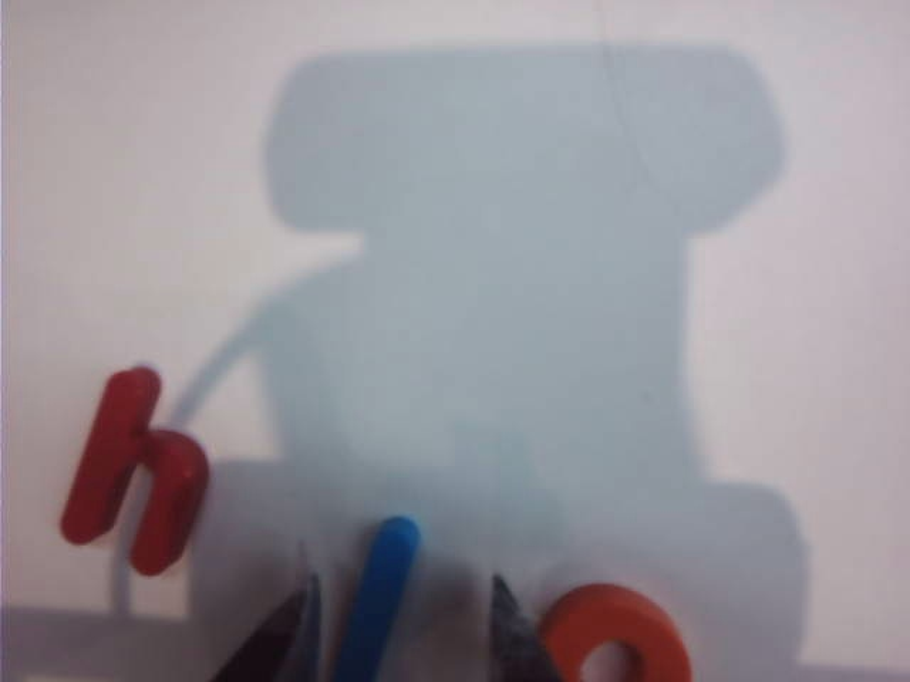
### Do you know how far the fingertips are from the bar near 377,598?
Looks like 1.2 cm.

